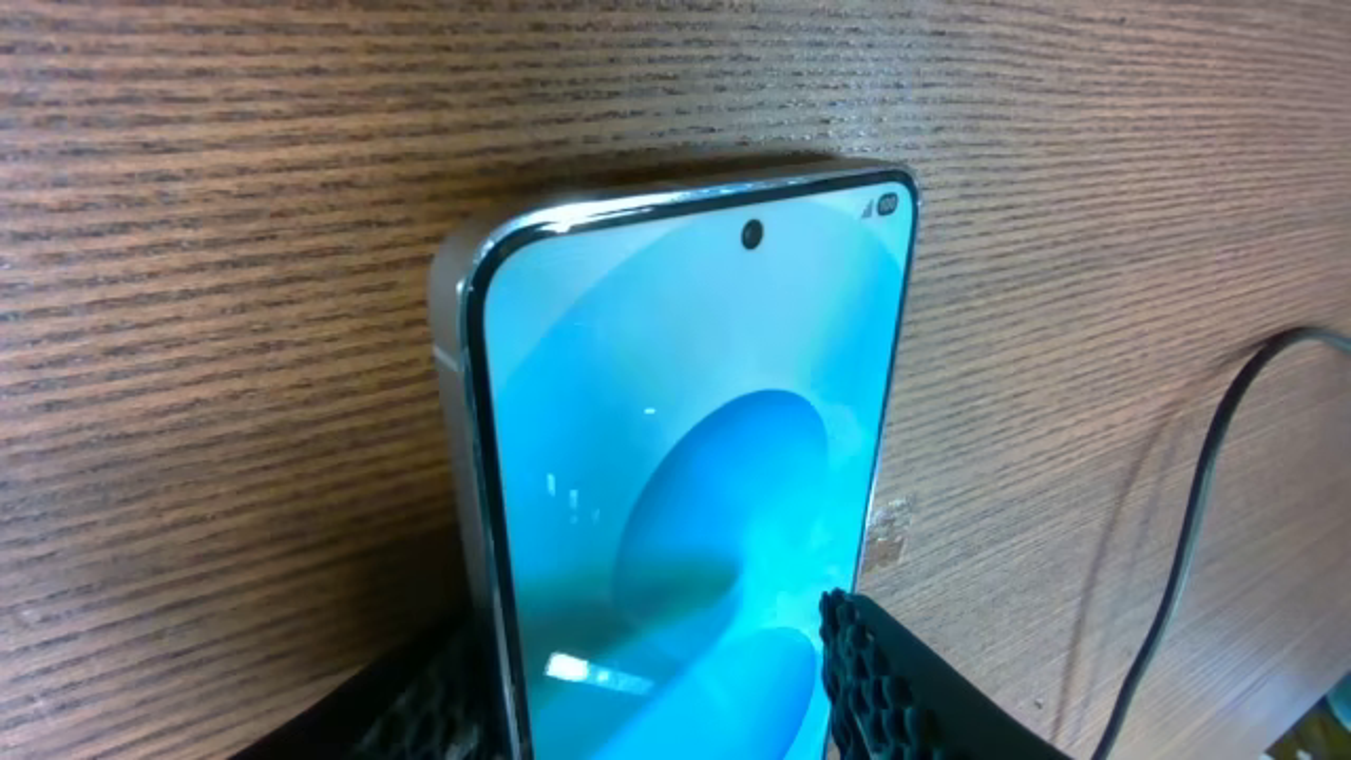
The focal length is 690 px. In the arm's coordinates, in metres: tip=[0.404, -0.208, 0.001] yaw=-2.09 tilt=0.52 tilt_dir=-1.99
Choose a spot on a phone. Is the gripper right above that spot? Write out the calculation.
Phone: pixel (668, 317)
Going straight down, the gripper lands at: (669, 624)
Error right in the picture ≈ -0.002 m
Error up in the picture ≈ 0.045 m
Picture right, in the arm's axes = (cos(yaw), sin(yaw)) = (cos(-2.09), sin(-2.09)) = (-0.496, -0.868)
Picture up, in the arm's axes = (-sin(yaw), cos(yaw)) = (0.868, -0.496)
Move = error right × picture right + error up × picture up = -0.002 × (-0.496, -0.868) + 0.045 × (0.868, -0.496) = (0.040, -0.021) m
Target = tip + move = (0.404, -0.208) + (0.040, -0.021) = (0.444, -0.229) m
Distance to move = √(0.040² + (-0.021)²) = 0.045 m
Lined up (within 0.02 m)? 0.045 ≥ 0.02, so no
